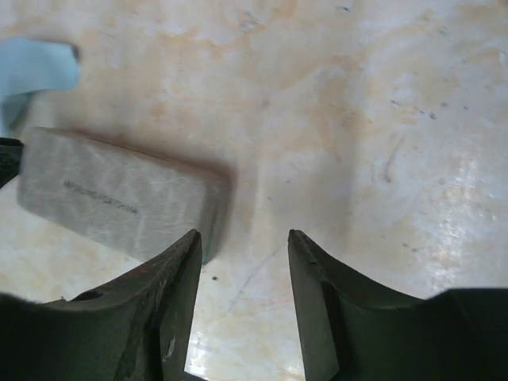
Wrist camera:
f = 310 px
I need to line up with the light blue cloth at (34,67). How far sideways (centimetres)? 17.0 cm to the left
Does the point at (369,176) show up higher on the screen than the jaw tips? yes
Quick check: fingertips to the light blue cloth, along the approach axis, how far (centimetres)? 15.4 cm
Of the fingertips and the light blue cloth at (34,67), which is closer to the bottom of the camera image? the fingertips
